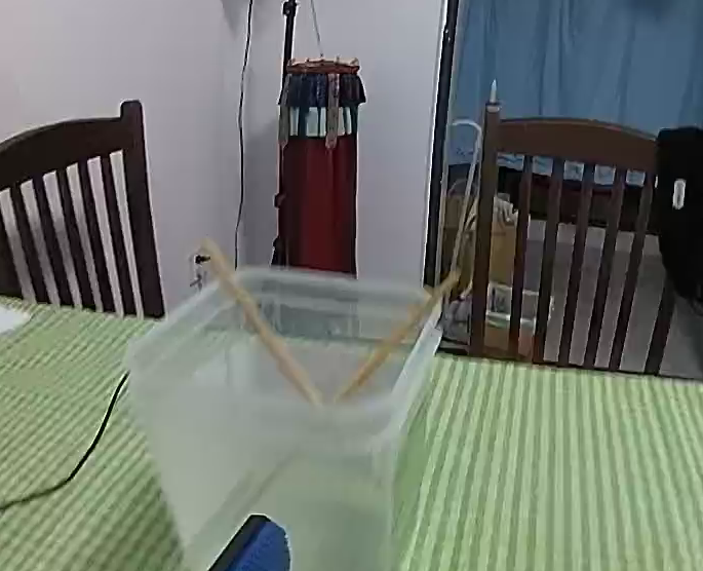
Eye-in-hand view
Question: Compare the depth of the spot at pixel column 570, row 421 and the spot at pixel column 34, row 291; which is closer to the camera?
Answer: The spot at pixel column 570, row 421

Question: Compare the depth of the spot at pixel column 542, row 87 and the spot at pixel column 208, row 194; which is closer to the camera?
Answer: The spot at pixel column 208, row 194

Question: Compare the depth of the spot at pixel column 458, row 56 and the spot at pixel column 651, row 53; which is closer to the camera?
Answer: The spot at pixel column 458, row 56

